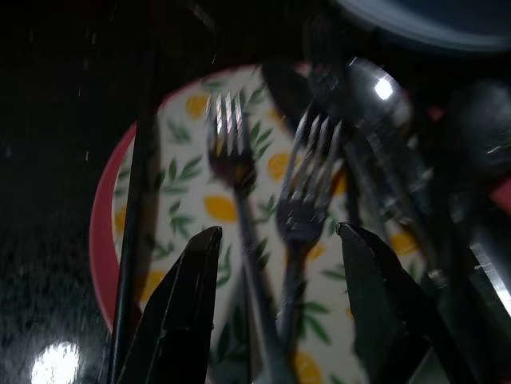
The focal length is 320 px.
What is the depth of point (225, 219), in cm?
16.7
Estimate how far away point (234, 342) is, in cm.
13.0
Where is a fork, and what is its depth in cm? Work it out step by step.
Position in the image: (304, 200)
Edge pixels: (277, 227), (319, 237)
Span in the image = sqrt((319 - 277)^2 + (237 - 227)^2) = 43 px
Real span: about 2.2 cm
Depth = focal length * real span / span in the image = 320 * 2.2 / 43 = 16.4 cm
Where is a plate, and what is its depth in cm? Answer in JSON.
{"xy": [185, 202], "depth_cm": 17.2}
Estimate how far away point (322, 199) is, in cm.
17.0
